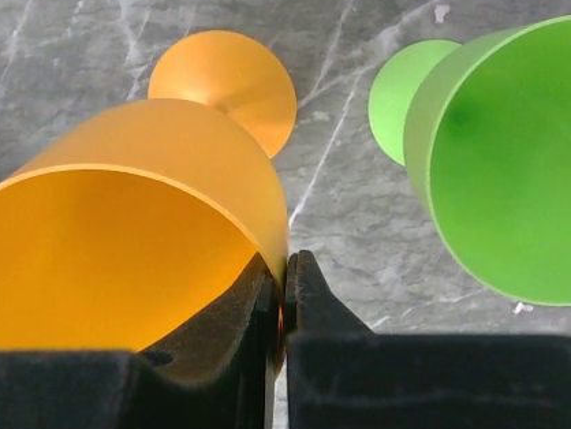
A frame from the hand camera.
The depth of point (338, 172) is 31.5 centimeters.
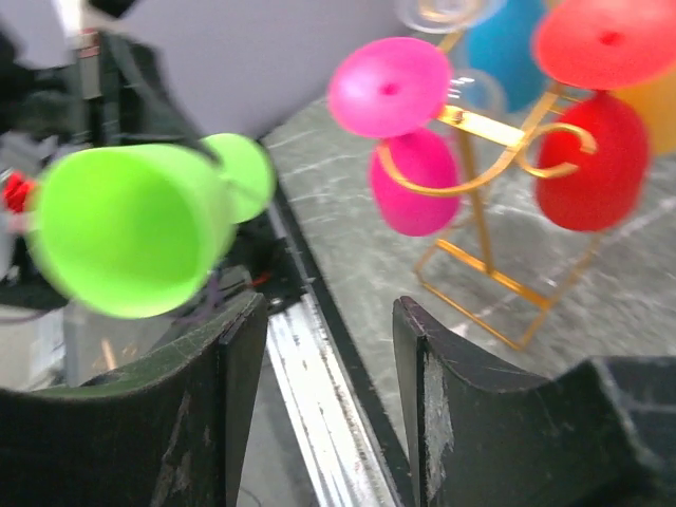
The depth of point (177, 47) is 64.4 centimeters.
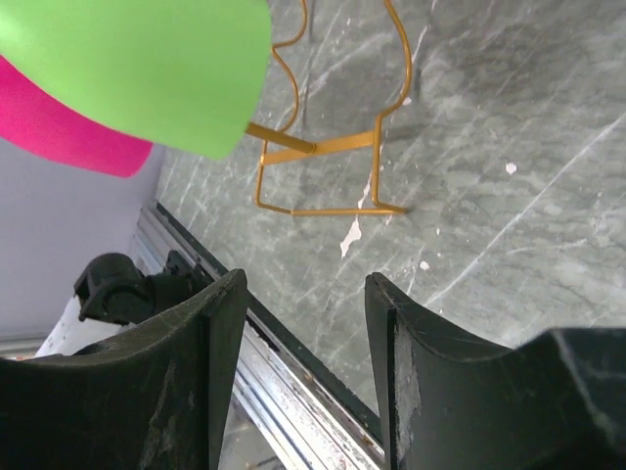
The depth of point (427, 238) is 30.2 centimeters.
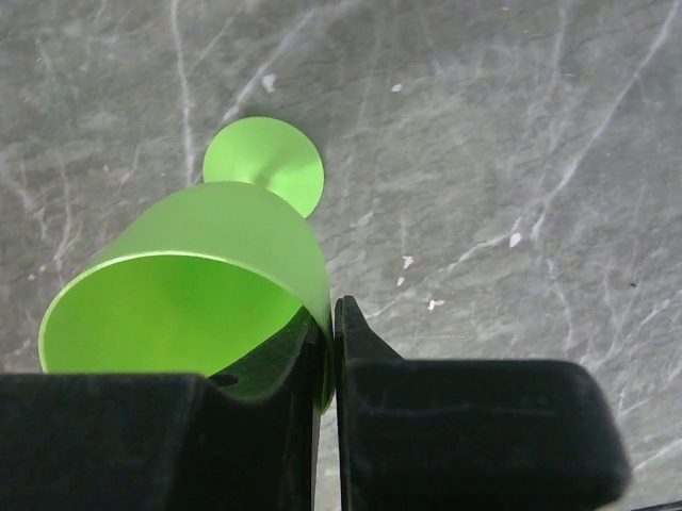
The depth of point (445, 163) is 27.2 centimeters.
